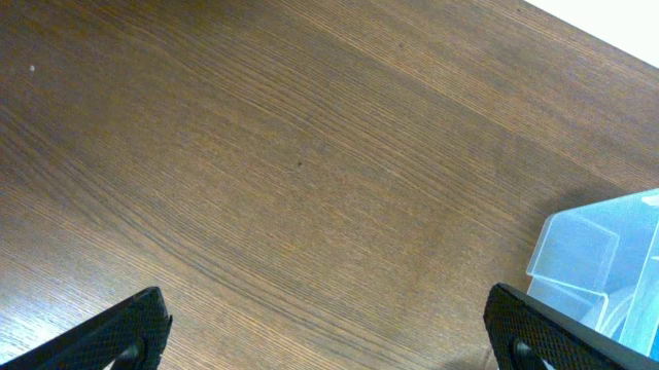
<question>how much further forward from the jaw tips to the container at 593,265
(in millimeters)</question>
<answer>185</answer>
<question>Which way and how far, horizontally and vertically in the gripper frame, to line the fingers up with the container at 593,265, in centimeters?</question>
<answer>right by 25.6, down by 13.9</answer>
